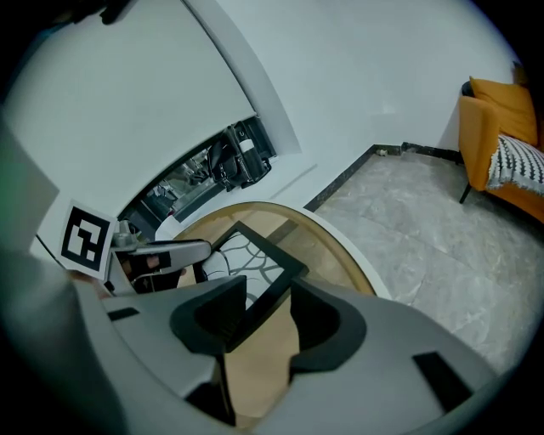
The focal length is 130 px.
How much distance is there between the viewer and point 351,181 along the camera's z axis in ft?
2.91

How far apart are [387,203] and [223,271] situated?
86.8 cm

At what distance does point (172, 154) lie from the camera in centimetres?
48.3

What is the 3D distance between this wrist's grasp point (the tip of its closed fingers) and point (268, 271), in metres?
0.02

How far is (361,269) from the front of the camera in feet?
0.32

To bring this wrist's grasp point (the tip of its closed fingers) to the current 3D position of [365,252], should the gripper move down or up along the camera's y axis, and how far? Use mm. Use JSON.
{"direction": "down", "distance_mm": 111}

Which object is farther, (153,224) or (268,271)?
(153,224)

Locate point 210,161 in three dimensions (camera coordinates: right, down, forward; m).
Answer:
(-0.332, -0.297, 0.624)

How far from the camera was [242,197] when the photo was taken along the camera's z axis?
575 mm

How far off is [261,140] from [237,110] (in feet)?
0.81

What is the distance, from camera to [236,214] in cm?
31.1

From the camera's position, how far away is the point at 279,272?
0.12 m

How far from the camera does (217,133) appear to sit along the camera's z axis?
55.6 cm

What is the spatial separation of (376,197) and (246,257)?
2.863 feet

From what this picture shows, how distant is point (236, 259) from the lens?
0.471 ft

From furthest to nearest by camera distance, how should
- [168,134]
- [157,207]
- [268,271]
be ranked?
1. [157,207]
2. [168,134]
3. [268,271]

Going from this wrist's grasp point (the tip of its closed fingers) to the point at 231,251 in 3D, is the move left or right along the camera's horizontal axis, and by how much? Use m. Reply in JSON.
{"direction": "left", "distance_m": 0.051}

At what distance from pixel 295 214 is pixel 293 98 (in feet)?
2.07

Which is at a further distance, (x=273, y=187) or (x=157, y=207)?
(x=157, y=207)

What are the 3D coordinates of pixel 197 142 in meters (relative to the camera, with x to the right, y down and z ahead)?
(-0.361, -0.359, 0.524)

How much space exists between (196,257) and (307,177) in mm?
673

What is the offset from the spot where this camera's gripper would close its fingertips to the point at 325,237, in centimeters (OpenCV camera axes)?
(6.9, -2.9, 3.3)

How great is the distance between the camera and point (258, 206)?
274mm

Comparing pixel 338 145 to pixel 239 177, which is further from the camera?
pixel 338 145

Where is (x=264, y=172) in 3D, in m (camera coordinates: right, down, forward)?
(-0.034, -0.203, 0.586)

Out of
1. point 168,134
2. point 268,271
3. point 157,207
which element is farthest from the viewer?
point 157,207

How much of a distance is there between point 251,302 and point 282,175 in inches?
22.61
